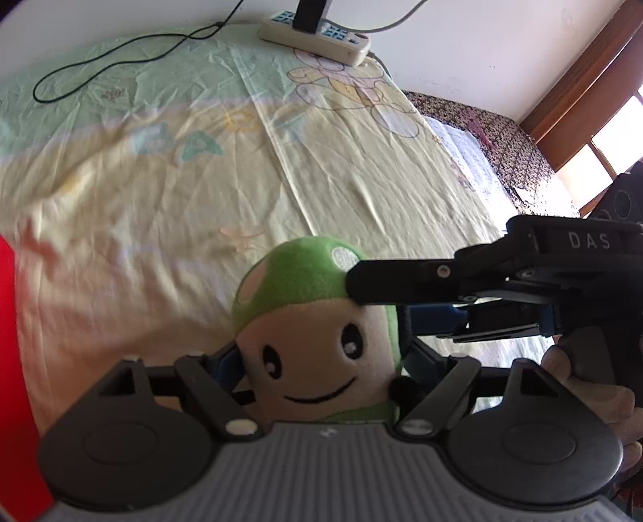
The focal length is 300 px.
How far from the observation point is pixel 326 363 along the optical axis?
10.6 cm

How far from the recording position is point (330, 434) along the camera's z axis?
0.189 feet

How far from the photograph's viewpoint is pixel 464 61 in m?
0.607

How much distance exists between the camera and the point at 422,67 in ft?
1.969

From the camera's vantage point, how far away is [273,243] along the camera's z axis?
0.204 meters

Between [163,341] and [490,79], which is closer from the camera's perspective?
[163,341]

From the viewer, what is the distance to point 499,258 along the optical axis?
0.288 feet

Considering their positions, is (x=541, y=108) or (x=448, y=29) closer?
(x=448, y=29)

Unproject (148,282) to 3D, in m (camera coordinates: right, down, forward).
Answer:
(-0.115, 0.010, 0.163)

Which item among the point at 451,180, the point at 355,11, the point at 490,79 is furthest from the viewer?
the point at 490,79

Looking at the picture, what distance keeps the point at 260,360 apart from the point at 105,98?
32.2cm

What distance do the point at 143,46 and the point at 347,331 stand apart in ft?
1.493

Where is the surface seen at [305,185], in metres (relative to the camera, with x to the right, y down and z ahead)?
(-0.021, -0.066, 0.239)

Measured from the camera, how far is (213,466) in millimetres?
45

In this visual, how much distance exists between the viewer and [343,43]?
341 millimetres

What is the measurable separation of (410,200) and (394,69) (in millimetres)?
522

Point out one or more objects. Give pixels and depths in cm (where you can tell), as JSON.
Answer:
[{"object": "red box", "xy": [16, 361]}, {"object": "plush toy", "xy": [314, 321], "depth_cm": 10.7}]

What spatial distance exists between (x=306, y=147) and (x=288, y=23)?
261mm
